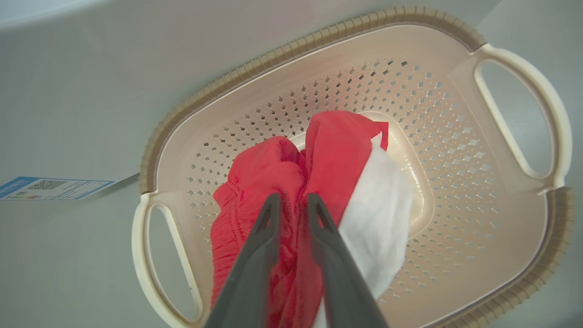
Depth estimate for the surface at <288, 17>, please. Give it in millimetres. 171 mm.
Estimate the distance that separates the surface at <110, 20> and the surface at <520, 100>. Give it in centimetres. 55.1 cm.
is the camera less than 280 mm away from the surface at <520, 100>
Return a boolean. False
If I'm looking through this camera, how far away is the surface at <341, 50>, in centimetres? 18.3 cm.
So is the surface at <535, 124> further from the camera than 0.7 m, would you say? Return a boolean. False
